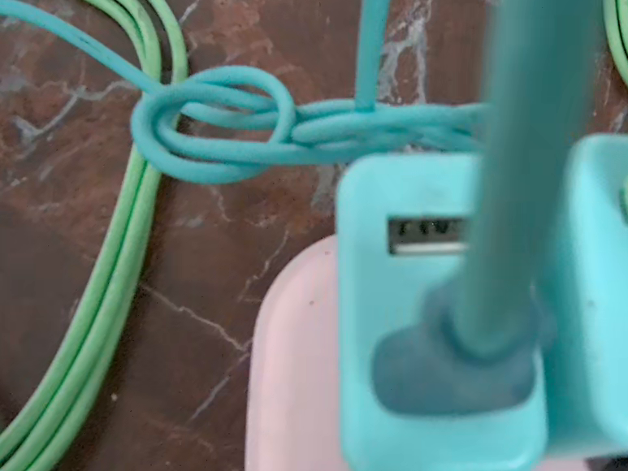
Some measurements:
Need depth of the spot at x=110, y=238 from the camera. I need it in inches. Tell me briefly. Answer: Estimated at 5.8 inches.
distance from camera to the spot at x=411, y=324? I need it in inches. Tell me briefly. Answer: Maybe 2.6 inches.
Estimate how far from the lens the spot at x=121, y=416 is. I need it in inches. Answer in a sentence. Answer: I'd estimate 5.6 inches.
So how far is the spot at x=411, y=324 from the spot at x=125, y=300? I need it in inches. Tell me briefly. Answer: Around 3.9 inches.
Looking at this photo, would you say the spot at x=119, y=6 is nearer to the camera than the spot at x=255, y=437? (Y/N) Answer: N
